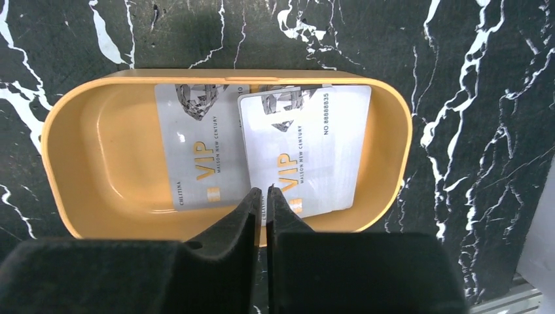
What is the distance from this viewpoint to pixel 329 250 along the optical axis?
1.28 inches

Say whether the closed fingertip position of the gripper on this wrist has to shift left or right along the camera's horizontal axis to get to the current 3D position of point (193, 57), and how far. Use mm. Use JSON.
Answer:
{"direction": "left", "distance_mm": 41}

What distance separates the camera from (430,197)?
25.1 centimetres

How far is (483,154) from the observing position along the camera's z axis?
244mm

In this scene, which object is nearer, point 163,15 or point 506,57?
point 163,15

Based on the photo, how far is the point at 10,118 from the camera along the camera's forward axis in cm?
15.4

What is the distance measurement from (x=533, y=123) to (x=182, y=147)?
28.9 centimetres

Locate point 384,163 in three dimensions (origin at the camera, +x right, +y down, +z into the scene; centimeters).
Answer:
(7.1, 0.3, 18.8)

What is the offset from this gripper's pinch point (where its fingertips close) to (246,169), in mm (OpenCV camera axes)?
(-13, -11, 42)

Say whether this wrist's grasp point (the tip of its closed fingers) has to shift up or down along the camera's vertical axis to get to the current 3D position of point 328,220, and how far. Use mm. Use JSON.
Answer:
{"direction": "down", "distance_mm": 24}

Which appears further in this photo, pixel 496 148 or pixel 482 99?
pixel 496 148

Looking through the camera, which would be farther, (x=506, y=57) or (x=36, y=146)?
(x=506, y=57)

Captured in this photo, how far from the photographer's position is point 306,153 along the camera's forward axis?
170 millimetres

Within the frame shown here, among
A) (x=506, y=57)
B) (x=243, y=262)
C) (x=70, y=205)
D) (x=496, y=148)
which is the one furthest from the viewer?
(x=496, y=148)

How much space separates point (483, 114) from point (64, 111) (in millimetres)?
280

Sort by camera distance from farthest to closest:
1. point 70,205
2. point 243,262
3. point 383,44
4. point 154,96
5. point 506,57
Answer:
point 506,57
point 383,44
point 154,96
point 70,205
point 243,262

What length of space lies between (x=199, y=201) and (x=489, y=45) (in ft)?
0.768

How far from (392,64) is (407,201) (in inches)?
4.72

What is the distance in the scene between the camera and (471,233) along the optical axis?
0.285m

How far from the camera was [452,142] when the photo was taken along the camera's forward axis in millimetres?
231

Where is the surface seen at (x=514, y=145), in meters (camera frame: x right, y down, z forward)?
(0.209, -0.013, 0.248)

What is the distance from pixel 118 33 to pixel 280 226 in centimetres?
13.7

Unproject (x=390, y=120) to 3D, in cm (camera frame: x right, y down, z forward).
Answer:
(6.9, -2.5, 17.4)

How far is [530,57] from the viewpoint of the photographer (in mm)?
214

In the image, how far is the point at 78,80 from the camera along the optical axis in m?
0.154

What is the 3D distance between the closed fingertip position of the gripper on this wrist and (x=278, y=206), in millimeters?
40

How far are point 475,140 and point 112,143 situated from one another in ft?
0.893
